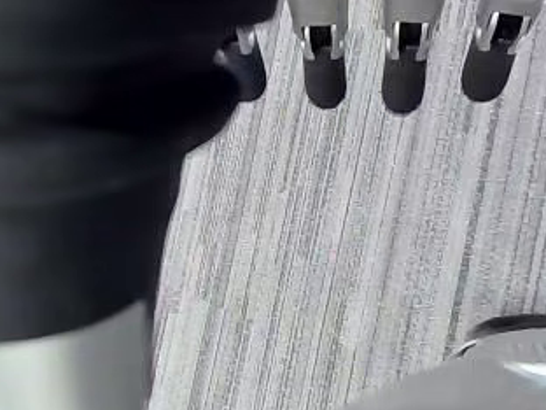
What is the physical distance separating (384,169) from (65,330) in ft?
2.06

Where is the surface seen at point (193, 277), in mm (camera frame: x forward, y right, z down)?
(848, -123, 114)

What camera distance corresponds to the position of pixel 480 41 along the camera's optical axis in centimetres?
16.2

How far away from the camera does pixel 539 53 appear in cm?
57.0

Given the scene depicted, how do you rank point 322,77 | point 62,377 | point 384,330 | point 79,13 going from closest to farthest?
point 79,13, point 62,377, point 322,77, point 384,330

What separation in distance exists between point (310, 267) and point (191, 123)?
675 millimetres

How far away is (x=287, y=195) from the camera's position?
75.4 centimetres

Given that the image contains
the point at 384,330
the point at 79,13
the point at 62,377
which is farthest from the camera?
the point at 384,330

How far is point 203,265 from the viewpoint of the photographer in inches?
32.95

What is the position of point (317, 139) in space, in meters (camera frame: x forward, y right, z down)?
(0.729, 0.063, -0.092)

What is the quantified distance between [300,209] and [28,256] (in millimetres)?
678

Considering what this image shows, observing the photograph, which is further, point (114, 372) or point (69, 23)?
point (114, 372)

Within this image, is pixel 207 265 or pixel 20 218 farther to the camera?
pixel 207 265

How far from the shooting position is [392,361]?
26.02 inches

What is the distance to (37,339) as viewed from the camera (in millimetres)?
72

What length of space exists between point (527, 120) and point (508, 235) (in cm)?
13.5

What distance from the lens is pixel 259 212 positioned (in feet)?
2.56

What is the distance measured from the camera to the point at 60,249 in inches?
2.62

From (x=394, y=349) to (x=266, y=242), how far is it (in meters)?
0.23

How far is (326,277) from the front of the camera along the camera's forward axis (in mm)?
715

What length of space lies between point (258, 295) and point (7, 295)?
72.0 centimetres

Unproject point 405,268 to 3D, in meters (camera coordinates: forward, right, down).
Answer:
(0.653, 0.167, 0.081)

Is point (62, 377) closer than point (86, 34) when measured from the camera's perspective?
No
